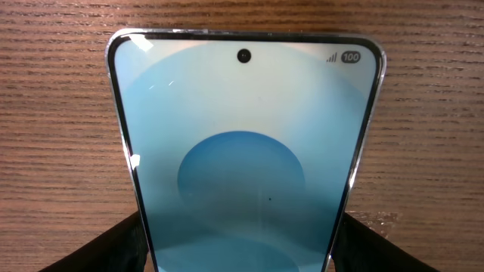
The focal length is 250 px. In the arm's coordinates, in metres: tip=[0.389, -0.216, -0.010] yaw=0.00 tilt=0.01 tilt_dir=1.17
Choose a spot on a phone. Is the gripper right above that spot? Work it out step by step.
Phone: pixel (244, 104)
Where the gripper would land: (240, 223)
Error right in the image ≈ 0.001 m
Error up in the image ≈ 0.052 m
Image right, in the arm's axes = (cos(yaw), sin(yaw)) = (cos(0.00), sin(0.00)) = (1.000, 0.000)
Image up, in the arm's axes = (-sin(yaw), cos(yaw)) = (0.000, 1.000)
Move = error right × image right + error up × image up = 0.001 × (1.000, 0.000) + 0.052 × (0.000, 1.000) = (0.001, 0.052) m
New position = tip + move = (0.389, -0.216) + (0.001, 0.052) = (0.390, -0.164) m
Distance to move = √(0.001² + 0.052²) = 0.052 m
Lined up (within 0.02 m)? 0.052 ≥ 0.02, so no
